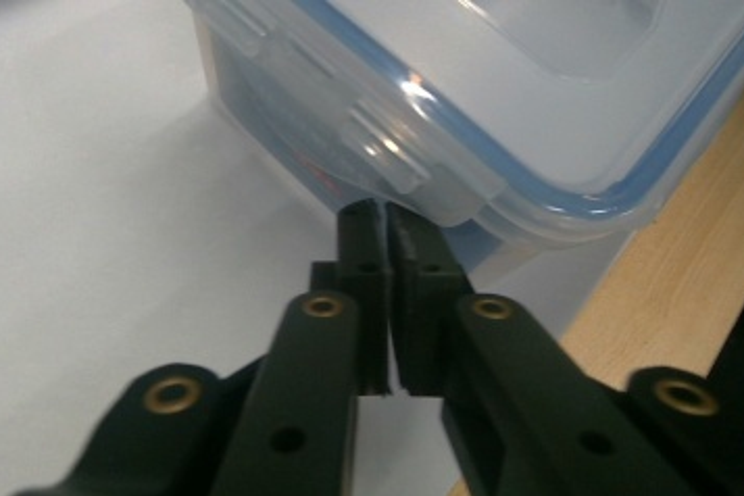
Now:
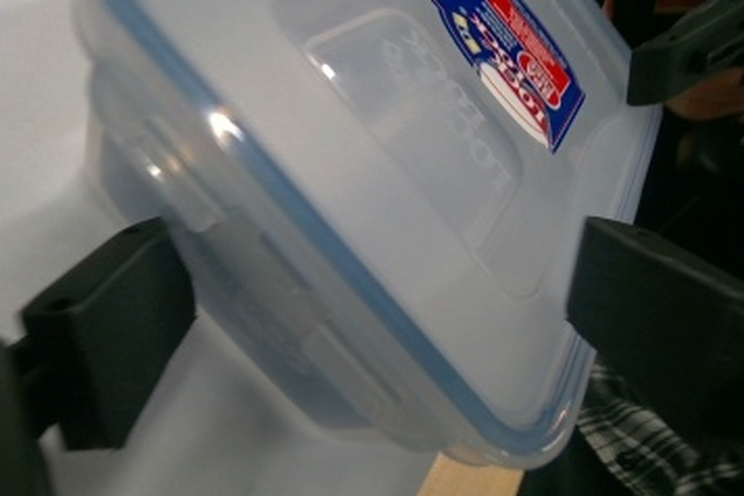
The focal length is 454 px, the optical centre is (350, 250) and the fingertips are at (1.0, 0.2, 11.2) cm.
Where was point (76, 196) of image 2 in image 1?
[203, 111]
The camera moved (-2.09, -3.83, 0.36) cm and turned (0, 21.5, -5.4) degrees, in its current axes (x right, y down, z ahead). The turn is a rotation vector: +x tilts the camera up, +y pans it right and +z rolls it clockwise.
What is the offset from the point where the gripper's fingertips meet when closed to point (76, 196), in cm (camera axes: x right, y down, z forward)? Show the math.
Match in image 1: (203, 111)
Lens distortion: small
Corrected for the turn = (203, 111) rotated by (0, -21.5, 5.4) degrees = (-4, 54)
Parallax in y = 54 - 196 = -142 px
Pixels from centre = 54 - 250 = -196 px
Depth = (focal length * move down - pixels from centre * move ahead) / parallax = (454 * (-3.83) - (-196) * 0.36) / (-142) = (-1738.82 - (-70.56)) / (-142) = -1668.26 / (-142) = 11.7 cm
Right of the camera = (x - centre x) * depth / focal length = (76 - 350) * 11.7 / 454 = -7.1 cm
Down from the camera = (y - centre y) * depth / focal length = (196 - 250) * 11.7 / 454 = -1.4 cm
From the fingertips = (right, down, depth) - fingertips = (-7.1, -1.4, 11.7) - (1.0, 0.2, 11.2) = (-8.1, -1.6, 0.5) cm
Would closing now pinch that exact spot? no
